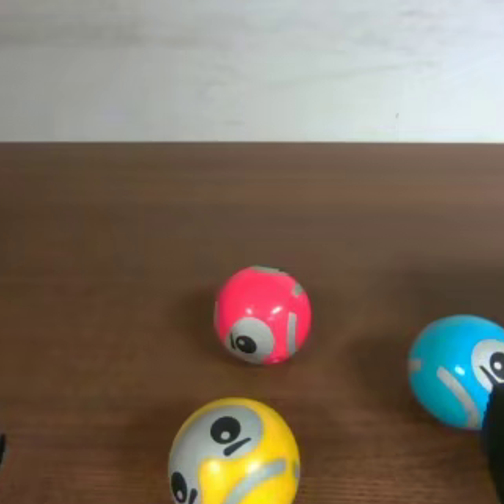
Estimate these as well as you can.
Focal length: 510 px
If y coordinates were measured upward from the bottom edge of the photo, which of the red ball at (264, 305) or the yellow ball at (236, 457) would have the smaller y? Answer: The yellow ball.
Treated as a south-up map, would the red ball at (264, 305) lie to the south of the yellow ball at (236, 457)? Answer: Yes.
